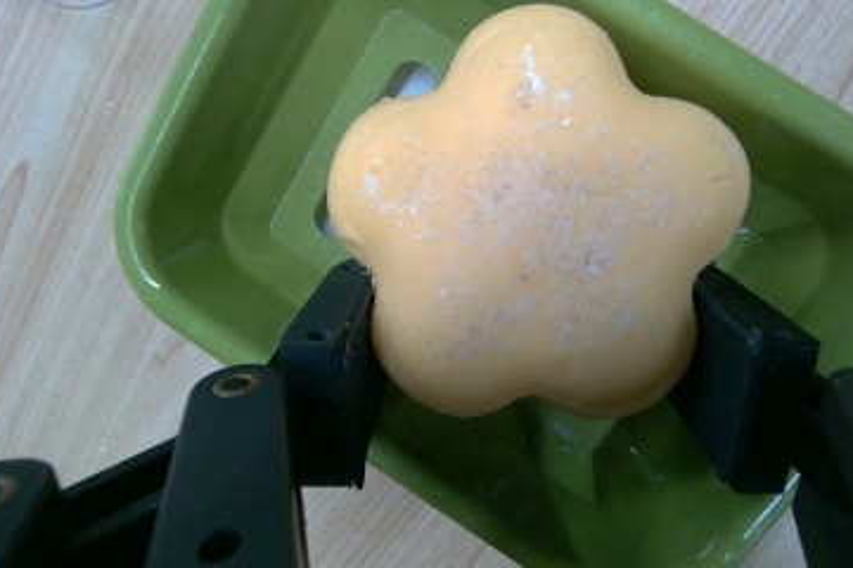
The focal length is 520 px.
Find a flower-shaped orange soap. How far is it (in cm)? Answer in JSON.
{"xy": [536, 223], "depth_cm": 6.3}
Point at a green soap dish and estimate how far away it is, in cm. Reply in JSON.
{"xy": [190, 152], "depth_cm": 9.6}
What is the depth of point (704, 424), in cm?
7.6
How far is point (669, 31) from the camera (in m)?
0.078
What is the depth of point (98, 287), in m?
0.137
